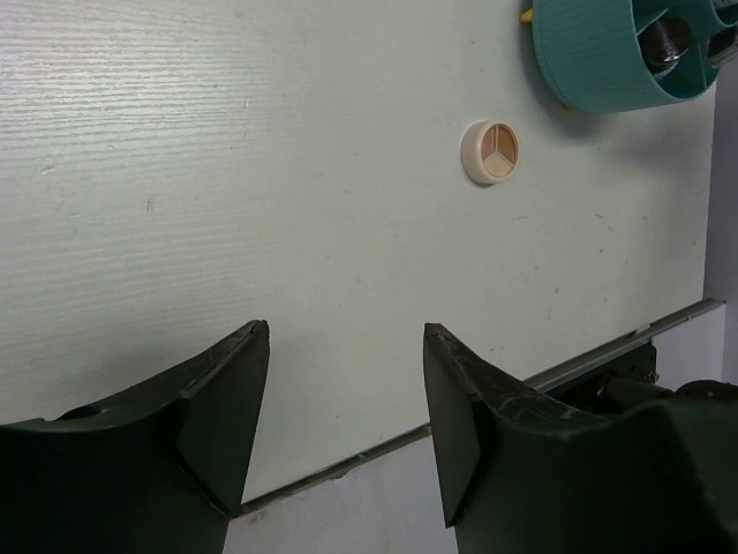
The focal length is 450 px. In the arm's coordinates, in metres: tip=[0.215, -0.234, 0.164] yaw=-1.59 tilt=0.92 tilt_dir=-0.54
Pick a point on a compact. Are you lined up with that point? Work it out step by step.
Compact: pixel (492, 152)
Spot straight below the gripper: (219, 284)
Offset right in the picture ≈ 0.207 m
Offset up in the picture ≈ 0.091 m
Picture right, in the arm's axes = (cos(yaw), sin(yaw)) = (cos(-1.59), sin(-1.59)) = (-0.019, -1.000)
Picture up, in the arm's axes = (-sin(yaw), cos(yaw)) = (1.000, -0.019)
Move = offset right × picture right + offset up × picture up = 0.207 × (-0.019, -1.000) + 0.091 × (1.000, -0.019) = (0.087, -0.209) m
Goal = tip + move = (0.215, -0.234) + (0.087, -0.209) = (0.302, -0.443) m
Length of the move = √(0.087² + (-0.209)²) = 0.226 m
Lined up (within 0.02 m)? 0.226 ≥ 0.02, so no
